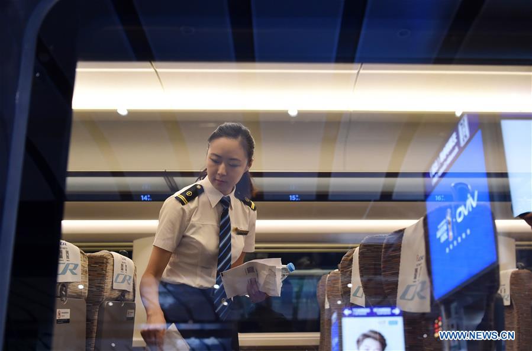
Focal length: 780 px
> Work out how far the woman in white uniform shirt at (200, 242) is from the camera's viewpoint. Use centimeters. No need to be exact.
Close to 319 cm.
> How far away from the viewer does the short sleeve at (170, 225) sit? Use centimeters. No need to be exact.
Looks like 319 cm.
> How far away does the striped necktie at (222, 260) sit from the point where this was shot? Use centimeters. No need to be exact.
Estimated at 317 cm.
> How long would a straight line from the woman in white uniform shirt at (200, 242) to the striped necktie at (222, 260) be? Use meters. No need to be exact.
I'd say 0.12 m.
